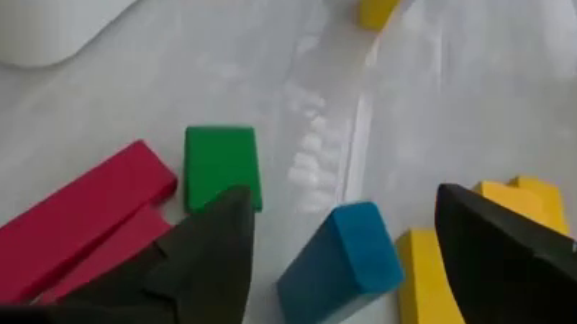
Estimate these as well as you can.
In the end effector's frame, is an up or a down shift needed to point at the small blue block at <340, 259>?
Go down.

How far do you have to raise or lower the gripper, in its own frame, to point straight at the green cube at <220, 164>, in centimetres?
It's 2.7 cm down.

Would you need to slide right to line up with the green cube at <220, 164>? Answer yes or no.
No

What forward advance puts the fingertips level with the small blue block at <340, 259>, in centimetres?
1.3 cm forward.

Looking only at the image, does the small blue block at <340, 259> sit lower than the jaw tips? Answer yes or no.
Yes.

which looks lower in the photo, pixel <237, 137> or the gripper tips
In the photo, the gripper tips appear lower than pixel <237, 137>.

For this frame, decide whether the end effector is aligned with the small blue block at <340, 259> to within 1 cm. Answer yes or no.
No

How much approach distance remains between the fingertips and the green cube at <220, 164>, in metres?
Around 0.078 m forward.

